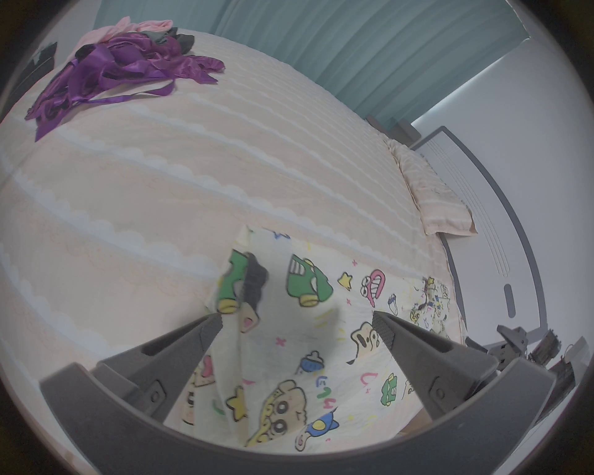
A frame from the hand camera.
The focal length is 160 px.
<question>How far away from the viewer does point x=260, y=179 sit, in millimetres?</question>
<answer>175 millimetres</answer>
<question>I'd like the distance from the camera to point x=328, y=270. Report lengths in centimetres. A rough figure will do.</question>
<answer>16 centimetres</answer>
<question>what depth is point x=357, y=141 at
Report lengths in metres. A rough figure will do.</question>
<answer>0.48 metres</answer>
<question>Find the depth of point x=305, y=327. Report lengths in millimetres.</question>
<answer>119 millimetres</answer>
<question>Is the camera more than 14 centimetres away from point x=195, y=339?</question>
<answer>no</answer>
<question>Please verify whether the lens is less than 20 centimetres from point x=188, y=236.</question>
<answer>yes</answer>
